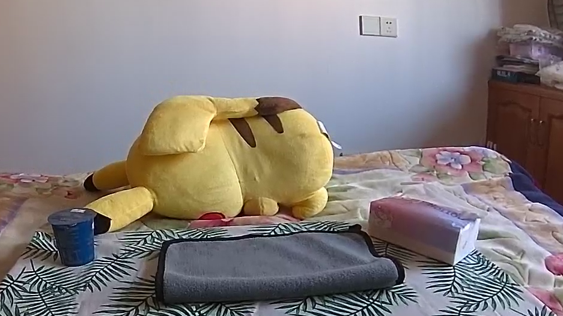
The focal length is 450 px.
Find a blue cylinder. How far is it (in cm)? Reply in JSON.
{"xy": [72, 225], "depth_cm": 57.5}
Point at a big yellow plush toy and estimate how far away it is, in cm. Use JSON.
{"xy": [202, 155], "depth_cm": 77.5}
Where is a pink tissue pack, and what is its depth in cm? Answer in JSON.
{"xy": [443, 234], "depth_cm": 55.7}
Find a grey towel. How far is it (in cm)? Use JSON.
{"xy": [289, 266], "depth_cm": 55.8}
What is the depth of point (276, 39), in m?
1.683
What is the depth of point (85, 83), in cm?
171.4
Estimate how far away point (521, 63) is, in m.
1.501
